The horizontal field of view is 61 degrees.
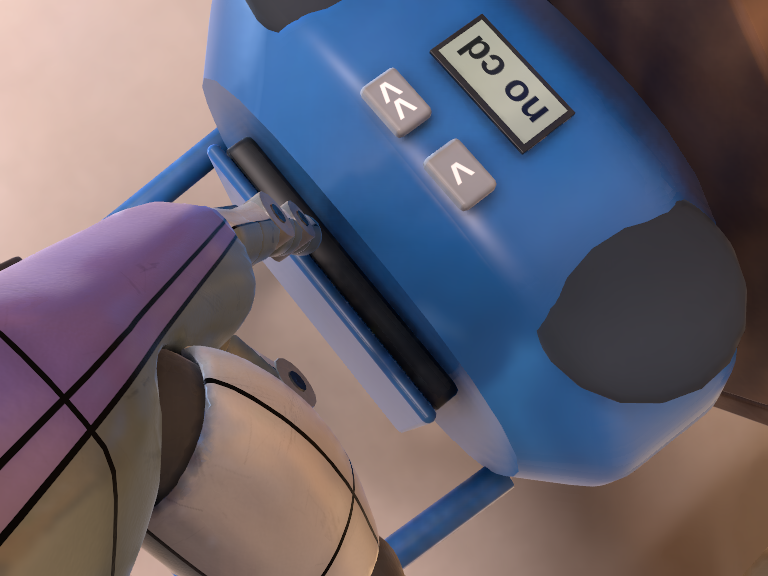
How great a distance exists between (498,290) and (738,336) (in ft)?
0.247

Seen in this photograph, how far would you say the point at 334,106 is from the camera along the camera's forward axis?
212mm

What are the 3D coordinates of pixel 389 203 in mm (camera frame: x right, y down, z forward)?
(2, -27, 209)

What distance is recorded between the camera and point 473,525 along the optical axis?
0.592 m

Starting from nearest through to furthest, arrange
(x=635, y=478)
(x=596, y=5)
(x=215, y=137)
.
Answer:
1. (x=596, y=5)
2. (x=215, y=137)
3. (x=635, y=478)

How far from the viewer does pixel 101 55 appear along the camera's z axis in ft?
1.509

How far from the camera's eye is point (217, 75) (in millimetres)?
250

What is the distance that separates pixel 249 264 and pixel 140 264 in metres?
0.035

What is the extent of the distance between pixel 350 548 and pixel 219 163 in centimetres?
18.7

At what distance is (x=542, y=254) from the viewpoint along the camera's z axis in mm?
198

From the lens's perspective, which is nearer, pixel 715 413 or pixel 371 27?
pixel 371 27

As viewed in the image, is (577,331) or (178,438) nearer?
(178,438)

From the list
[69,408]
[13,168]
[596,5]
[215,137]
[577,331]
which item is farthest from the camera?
[13,168]

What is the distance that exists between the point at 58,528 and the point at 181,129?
0.459m

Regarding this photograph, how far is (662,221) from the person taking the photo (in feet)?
0.665

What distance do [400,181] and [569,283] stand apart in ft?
0.198

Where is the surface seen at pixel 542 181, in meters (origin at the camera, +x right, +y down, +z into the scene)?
(0.048, -0.032, 0.200)

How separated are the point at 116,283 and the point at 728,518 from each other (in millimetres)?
755

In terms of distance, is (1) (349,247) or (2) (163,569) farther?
(2) (163,569)

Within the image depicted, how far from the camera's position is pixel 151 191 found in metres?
0.335

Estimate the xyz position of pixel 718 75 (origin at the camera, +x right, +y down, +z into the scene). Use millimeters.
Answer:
(105, -66, 206)

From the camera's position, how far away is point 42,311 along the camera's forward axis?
7.3 cm

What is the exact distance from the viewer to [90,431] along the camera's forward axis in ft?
0.221
